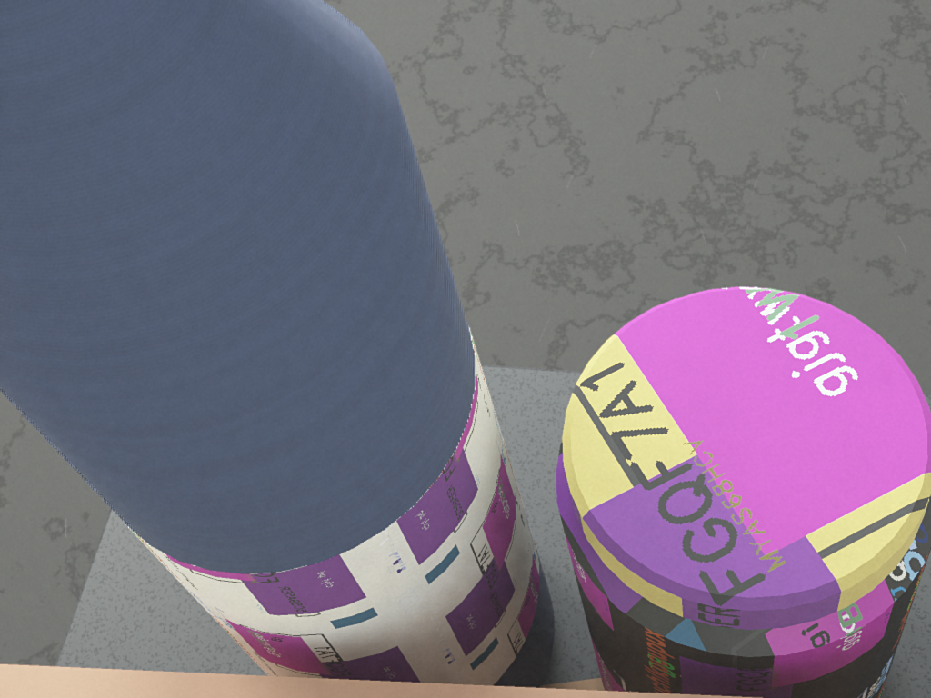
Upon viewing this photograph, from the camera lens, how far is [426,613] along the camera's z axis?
296 mm

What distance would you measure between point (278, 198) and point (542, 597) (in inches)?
8.44

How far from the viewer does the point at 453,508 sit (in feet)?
0.90

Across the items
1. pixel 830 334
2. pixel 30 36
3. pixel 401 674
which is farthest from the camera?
pixel 401 674

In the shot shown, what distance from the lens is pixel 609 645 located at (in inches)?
12.29

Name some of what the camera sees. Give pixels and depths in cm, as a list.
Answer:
- jar [746,498]: 26.4 cm

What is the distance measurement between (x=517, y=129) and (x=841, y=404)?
3.749ft

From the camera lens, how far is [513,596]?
335mm

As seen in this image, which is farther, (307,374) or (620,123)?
(620,123)

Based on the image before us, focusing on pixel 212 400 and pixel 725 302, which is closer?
pixel 212 400

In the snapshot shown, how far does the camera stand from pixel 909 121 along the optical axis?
130.0 centimetres

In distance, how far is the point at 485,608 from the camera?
12.58 inches

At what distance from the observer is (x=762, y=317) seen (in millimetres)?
287

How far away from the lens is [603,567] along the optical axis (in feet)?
0.92

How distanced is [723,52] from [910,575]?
3.947 ft

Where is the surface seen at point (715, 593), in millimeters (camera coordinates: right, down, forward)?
(50, 49, 254)

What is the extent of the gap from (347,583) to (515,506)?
6.9cm

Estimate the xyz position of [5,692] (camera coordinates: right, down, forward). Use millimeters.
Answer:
(-106, 79, 291)
